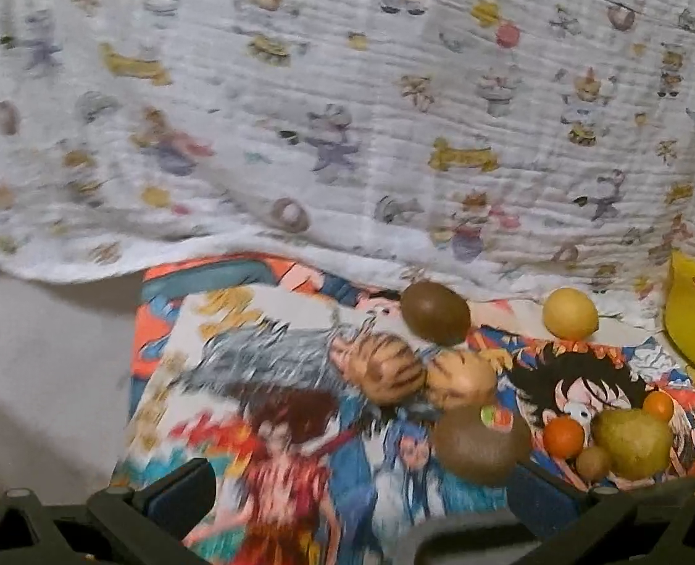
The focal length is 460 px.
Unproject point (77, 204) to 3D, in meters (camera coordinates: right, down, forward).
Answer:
(-0.260, -0.084, 0.385)

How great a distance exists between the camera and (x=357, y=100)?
38.0 centimetres

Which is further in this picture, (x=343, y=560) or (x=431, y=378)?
(x=431, y=378)

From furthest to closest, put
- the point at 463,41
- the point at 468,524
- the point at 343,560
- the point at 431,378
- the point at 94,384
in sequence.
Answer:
the point at 94,384, the point at 463,41, the point at 431,378, the point at 468,524, the point at 343,560

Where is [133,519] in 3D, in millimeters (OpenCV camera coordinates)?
(-44, 46, 76)

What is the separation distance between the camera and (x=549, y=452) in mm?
301

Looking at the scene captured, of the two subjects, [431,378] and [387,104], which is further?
[387,104]

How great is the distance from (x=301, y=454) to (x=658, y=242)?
1.717 feet

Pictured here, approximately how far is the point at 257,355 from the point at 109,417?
367 mm

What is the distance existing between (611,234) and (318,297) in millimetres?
354

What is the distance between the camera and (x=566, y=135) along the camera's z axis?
0.414 metres

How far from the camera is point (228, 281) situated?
15.47 inches

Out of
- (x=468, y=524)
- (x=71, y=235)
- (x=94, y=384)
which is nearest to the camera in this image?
(x=468, y=524)

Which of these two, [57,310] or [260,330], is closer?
[260,330]

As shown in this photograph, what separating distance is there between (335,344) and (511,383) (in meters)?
0.156

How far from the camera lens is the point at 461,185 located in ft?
1.410

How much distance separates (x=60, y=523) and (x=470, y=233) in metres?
0.439

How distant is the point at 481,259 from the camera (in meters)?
0.475

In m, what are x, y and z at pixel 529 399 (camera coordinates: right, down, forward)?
(0.155, 0.096, 0.357)

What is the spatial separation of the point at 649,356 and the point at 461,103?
34.5cm

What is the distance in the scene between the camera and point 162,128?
37.4cm

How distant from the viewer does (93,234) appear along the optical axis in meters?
0.402

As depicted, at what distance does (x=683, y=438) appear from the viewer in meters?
0.330
